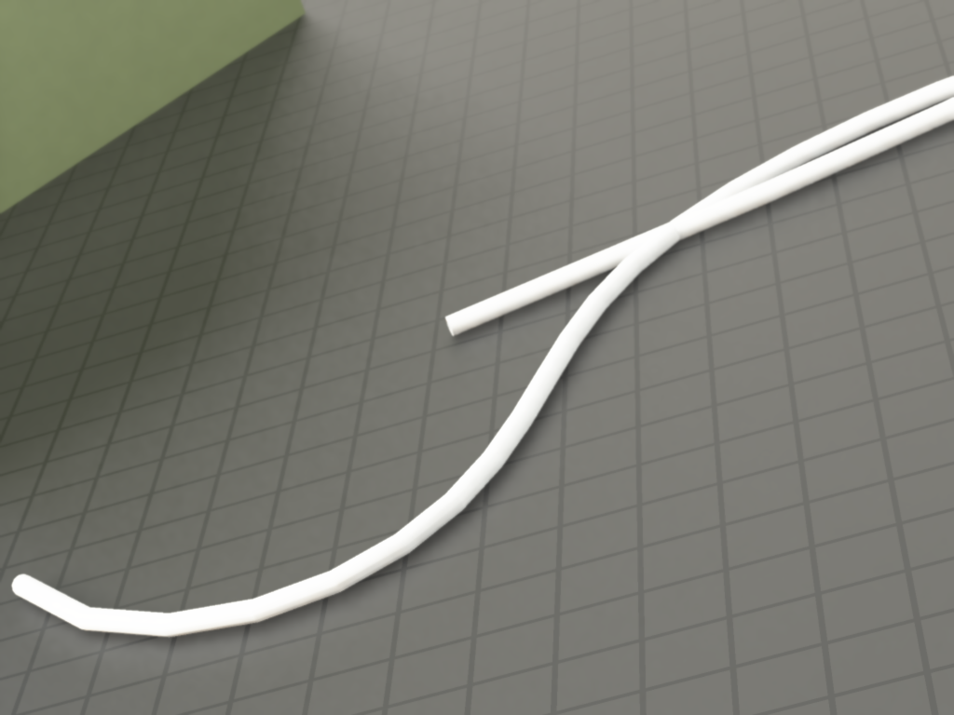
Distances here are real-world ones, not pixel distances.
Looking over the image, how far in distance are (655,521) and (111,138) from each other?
297 millimetres

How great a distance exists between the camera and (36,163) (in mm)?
661

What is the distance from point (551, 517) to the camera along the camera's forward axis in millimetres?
429

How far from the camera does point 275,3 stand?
710 millimetres

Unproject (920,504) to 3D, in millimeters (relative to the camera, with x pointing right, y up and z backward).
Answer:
(65, -21, -395)

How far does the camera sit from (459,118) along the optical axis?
0.606 metres

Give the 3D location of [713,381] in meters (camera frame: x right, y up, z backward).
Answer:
(0.039, -0.004, -0.451)

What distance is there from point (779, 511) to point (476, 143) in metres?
0.200

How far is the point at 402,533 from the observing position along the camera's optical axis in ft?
1.418

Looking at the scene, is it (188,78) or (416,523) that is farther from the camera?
(188,78)

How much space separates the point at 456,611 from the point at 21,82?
0.287m

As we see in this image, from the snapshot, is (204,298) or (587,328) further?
(204,298)

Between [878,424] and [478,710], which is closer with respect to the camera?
[478,710]

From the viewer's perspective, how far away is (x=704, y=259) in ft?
1.625

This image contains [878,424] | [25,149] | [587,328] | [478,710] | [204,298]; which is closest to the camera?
[478,710]

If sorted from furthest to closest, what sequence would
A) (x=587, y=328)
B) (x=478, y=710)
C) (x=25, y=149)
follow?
(x=25, y=149) > (x=587, y=328) > (x=478, y=710)

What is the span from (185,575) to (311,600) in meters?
0.033

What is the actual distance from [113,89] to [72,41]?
0.017m

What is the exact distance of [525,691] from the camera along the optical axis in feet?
1.266

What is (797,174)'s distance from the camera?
1.663 ft

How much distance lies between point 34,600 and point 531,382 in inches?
3.65

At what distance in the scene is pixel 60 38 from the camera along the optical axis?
2.176ft

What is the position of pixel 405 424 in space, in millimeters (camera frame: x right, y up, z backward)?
(-13, -12, -476)
